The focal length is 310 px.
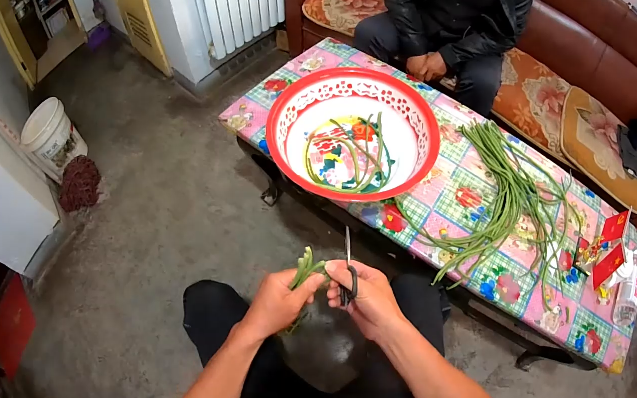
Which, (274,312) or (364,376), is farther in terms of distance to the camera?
(364,376)

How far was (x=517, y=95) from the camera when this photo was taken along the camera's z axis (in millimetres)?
971

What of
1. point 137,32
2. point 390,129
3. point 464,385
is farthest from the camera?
point 137,32

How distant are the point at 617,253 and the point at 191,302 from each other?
0.92 meters

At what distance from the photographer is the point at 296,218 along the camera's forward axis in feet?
3.89

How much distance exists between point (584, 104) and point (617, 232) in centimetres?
86.2

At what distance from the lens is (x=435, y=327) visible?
552 millimetres

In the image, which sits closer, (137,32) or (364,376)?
(364,376)

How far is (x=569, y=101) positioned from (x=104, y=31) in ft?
9.46

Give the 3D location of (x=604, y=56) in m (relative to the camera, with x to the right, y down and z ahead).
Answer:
(1.288, -0.653, 0.837)

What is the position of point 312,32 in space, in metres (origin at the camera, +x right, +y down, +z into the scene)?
(-0.054, -0.791, 1.332)

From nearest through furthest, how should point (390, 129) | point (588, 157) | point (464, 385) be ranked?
point (464, 385), point (390, 129), point (588, 157)

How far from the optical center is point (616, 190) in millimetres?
753

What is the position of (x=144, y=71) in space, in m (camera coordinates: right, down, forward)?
(-1.073, -0.718, 1.518)

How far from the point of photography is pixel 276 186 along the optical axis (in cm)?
111.4

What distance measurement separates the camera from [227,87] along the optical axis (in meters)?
1.51

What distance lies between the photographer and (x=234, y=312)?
22.79 inches

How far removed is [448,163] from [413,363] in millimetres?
481

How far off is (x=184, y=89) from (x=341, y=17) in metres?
0.91

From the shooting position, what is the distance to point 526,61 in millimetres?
1085

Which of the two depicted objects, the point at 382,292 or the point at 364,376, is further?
the point at 364,376

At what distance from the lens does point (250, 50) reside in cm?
158.9

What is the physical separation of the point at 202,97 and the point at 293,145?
103.0 centimetres
